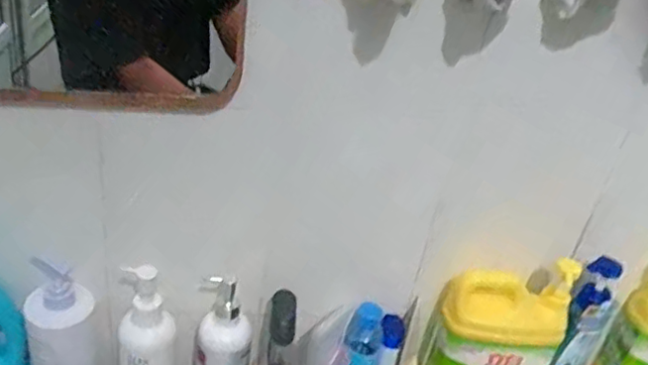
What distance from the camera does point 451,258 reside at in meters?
0.814

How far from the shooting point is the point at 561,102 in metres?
0.722

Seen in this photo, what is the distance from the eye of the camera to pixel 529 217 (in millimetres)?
804

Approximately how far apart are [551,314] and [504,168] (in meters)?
0.196

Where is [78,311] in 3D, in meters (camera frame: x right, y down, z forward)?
(-0.295, 0.156, 0.717)

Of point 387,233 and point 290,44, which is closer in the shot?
point 290,44

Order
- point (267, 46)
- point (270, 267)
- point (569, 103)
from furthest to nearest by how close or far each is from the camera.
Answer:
1. point (270, 267)
2. point (569, 103)
3. point (267, 46)

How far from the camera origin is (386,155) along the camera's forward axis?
2.436 feet

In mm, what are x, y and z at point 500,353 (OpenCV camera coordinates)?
(221, 216, 809)

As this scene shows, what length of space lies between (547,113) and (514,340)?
0.284 m

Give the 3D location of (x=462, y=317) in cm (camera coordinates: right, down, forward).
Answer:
(17.0, 16.9, 79.4)

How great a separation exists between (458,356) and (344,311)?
0.155m

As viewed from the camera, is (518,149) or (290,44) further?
(518,149)

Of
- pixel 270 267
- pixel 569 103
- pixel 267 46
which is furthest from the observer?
pixel 270 267

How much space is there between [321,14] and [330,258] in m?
0.319

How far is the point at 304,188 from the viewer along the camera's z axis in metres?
0.761

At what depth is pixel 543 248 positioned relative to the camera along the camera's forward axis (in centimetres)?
83.2

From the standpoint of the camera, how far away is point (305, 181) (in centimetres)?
75.4

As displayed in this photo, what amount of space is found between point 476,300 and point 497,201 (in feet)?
0.404

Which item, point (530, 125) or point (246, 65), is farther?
point (530, 125)

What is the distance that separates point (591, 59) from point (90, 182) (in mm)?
569

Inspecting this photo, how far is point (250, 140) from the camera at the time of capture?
2.328ft

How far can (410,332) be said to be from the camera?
0.849 m
